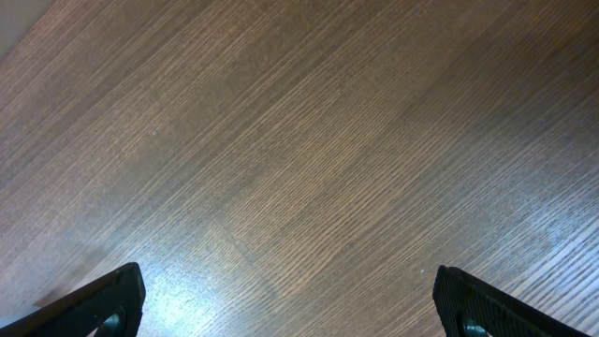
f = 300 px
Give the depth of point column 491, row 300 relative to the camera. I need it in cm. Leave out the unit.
7

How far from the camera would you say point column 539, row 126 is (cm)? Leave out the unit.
26

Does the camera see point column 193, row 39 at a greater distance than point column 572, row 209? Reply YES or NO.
YES

